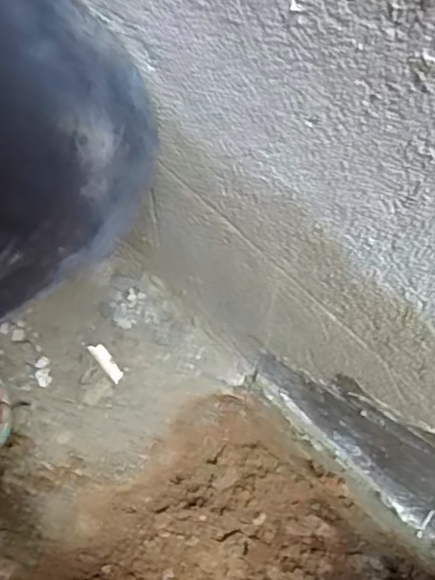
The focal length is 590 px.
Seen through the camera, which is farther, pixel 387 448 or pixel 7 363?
pixel 7 363

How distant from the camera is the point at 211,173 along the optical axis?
0.31 metres

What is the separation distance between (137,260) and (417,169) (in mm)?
395

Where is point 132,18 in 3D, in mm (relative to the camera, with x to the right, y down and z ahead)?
(-37, -120, 266)

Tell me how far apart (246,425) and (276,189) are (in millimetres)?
461

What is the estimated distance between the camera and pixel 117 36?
0.29 meters

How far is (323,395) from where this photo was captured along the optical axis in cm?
43.0

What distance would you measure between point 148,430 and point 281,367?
0.18 m

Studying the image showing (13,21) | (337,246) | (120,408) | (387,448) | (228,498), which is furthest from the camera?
(228,498)

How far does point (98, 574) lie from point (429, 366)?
1.555ft

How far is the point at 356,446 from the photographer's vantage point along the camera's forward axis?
1.491 feet

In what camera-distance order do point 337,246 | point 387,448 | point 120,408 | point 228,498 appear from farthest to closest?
point 228,498 → point 120,408 → point 387,448 → point 337,246

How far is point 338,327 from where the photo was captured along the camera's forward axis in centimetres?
32.8

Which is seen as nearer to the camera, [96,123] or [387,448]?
[96,123]

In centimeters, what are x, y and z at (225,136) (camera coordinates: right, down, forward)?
(0.4, -7.1, 27.5)

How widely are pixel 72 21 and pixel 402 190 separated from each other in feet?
0.48

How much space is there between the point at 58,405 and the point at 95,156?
0.37m

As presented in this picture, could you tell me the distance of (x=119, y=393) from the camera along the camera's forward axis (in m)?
0.56

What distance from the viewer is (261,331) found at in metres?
0.44

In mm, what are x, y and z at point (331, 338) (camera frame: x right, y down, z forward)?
(68, 29, 347)

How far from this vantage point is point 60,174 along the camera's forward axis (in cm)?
24.2

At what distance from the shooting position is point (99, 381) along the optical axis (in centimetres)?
55.8
